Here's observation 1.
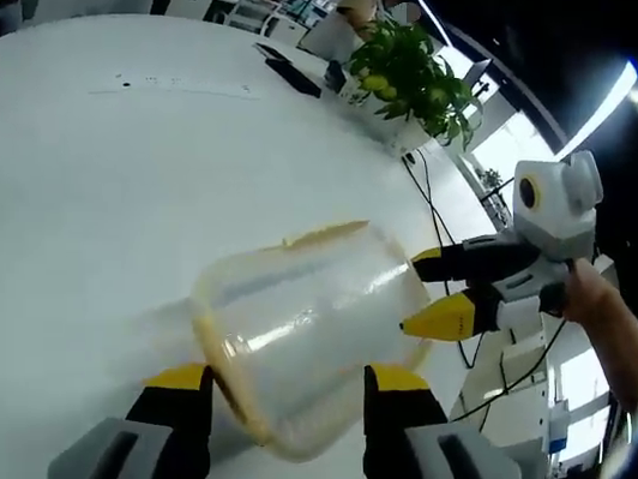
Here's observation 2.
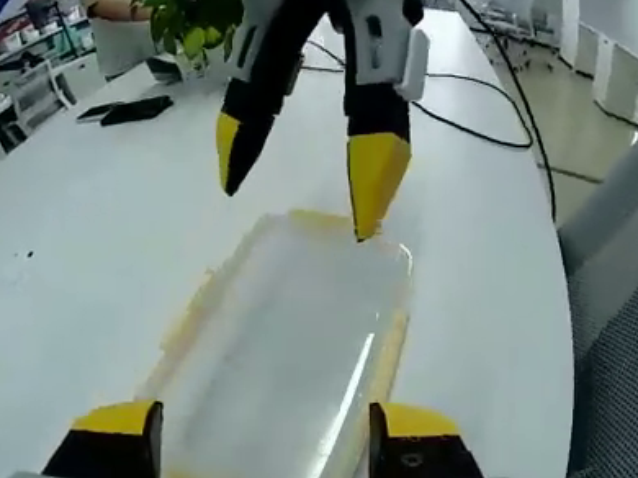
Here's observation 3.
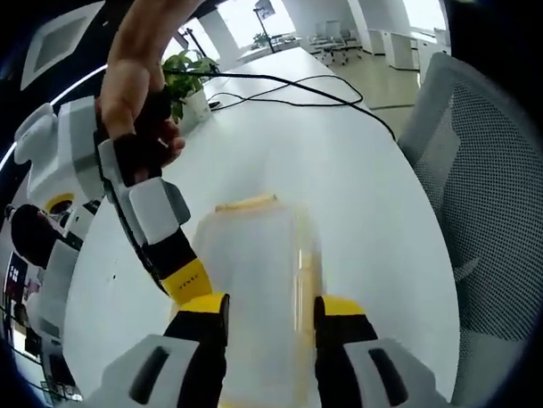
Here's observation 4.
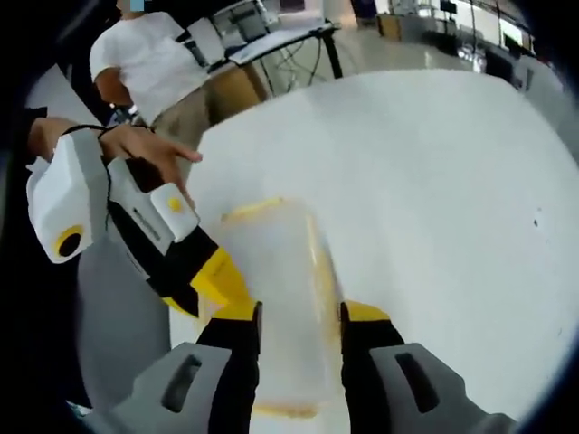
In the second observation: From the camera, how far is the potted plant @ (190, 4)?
52.8 cm
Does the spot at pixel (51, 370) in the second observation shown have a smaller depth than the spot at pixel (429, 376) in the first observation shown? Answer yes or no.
yes
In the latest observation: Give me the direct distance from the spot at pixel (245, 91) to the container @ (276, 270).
181.2 cm
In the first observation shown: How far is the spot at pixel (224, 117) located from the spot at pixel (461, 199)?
97.1 cm
